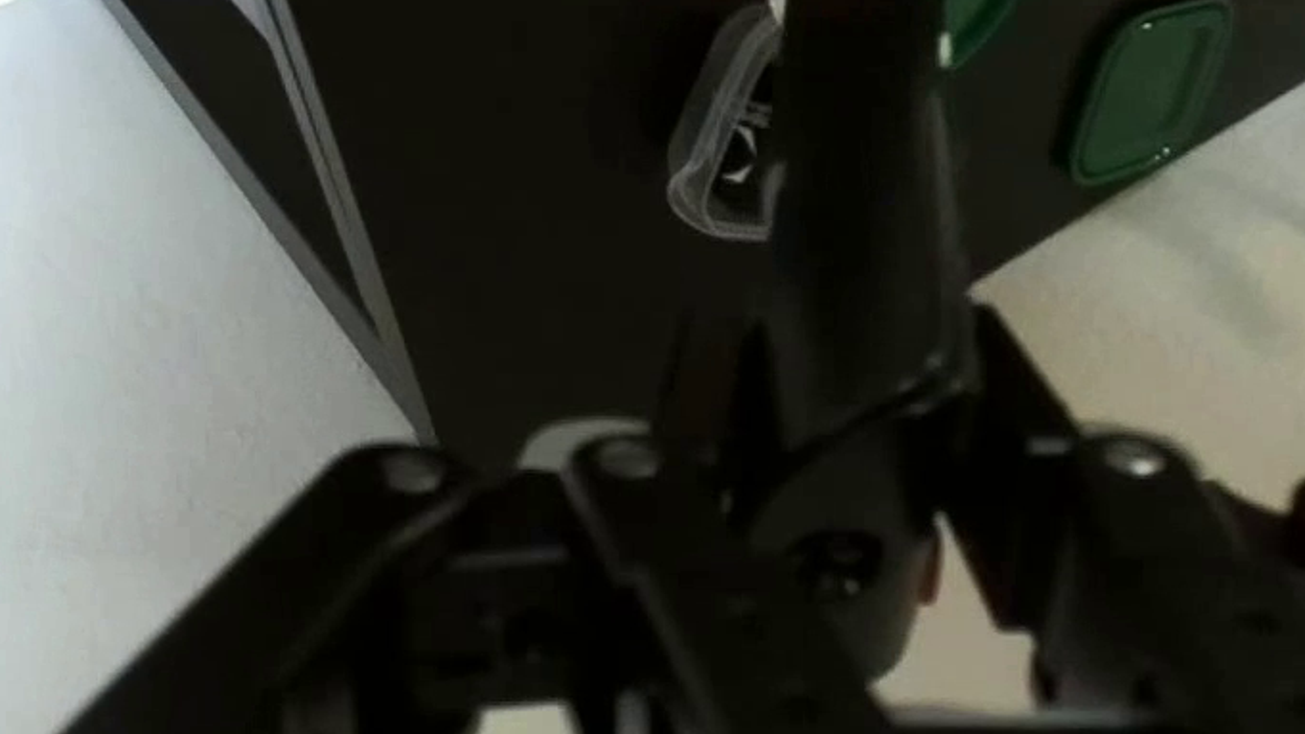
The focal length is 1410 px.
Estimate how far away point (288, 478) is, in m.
0.645
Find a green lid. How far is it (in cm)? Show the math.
Location: (1148, 94)
Edges: (1114, 180), (1185, 2)
Apparent size = sqrt((1185 - 1114)^2 + (180 - 2)^2) = 192 px
Physical size ≈ 9.0 cm
Distance = focal length * physical size / apparent size = 1410 * 9.0 / 192 = 66.1 cm
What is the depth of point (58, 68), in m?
0.917
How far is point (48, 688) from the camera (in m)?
0.591
